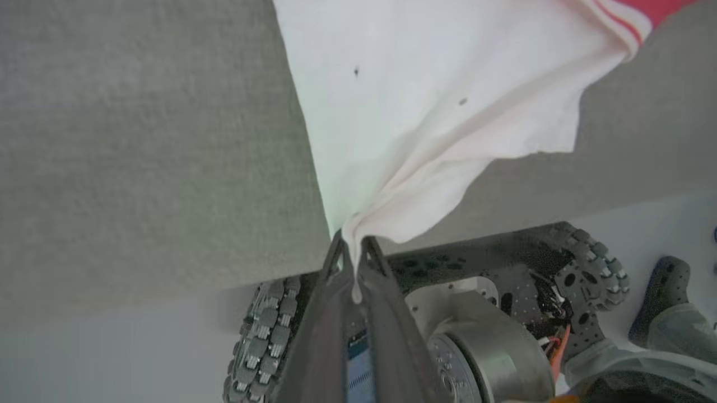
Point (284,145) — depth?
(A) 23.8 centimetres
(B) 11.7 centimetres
B
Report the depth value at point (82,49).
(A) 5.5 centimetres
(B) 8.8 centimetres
B
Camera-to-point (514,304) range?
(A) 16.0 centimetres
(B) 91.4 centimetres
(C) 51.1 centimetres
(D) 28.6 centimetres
C
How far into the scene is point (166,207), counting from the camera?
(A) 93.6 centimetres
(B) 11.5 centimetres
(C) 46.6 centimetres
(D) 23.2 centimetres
B
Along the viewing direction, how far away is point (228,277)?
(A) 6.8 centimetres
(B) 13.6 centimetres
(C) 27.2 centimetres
B
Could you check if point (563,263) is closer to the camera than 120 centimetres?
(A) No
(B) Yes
B
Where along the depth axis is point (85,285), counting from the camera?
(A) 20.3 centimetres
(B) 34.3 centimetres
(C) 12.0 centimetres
C
